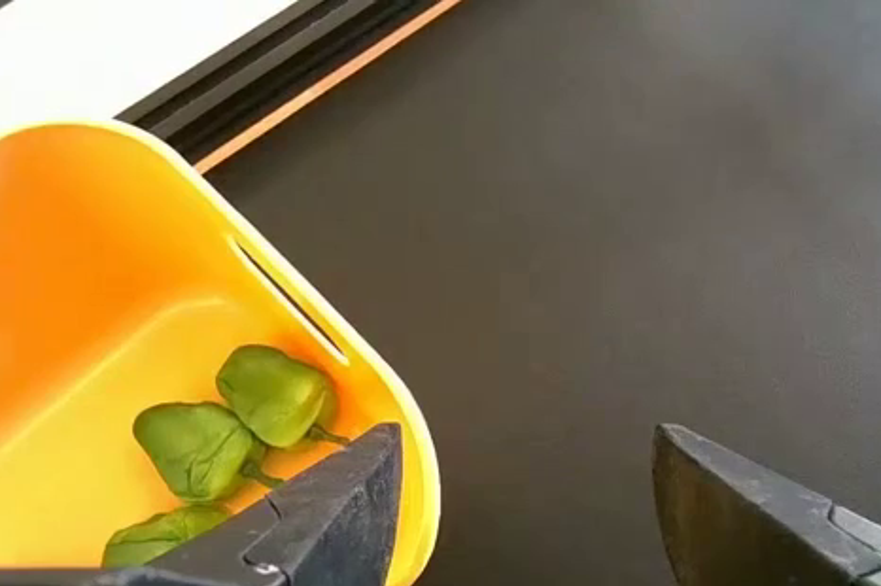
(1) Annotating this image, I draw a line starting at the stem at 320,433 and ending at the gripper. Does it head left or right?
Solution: right
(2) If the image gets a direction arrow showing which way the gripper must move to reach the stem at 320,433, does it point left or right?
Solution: left
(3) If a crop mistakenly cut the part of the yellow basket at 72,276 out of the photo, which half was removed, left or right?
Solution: left
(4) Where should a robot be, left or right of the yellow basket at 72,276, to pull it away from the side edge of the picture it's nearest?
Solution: right
